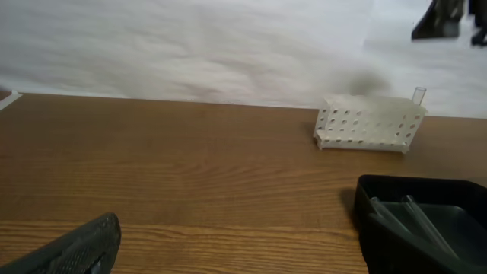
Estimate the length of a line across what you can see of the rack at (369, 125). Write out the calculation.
Physical size ≈ 19.3 cm
Opposite edges: (315, 124), (422, 120)
Apparent size = sqrt((422 - 315)^2 + (124 - 120)^2) = 107 px
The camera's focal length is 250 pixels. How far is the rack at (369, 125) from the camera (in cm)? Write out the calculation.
Distance = focal length * physical size / apparent size = 250 * 19.3 / 107 = 45.1 cm
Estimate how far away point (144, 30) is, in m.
0.545
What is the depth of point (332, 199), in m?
0.358
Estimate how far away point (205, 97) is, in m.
0.628
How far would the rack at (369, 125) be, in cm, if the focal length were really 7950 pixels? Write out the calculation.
Distance = focal length * physical size / apparent size = 7950 * 19.3 / 107 = 1434.0 cm
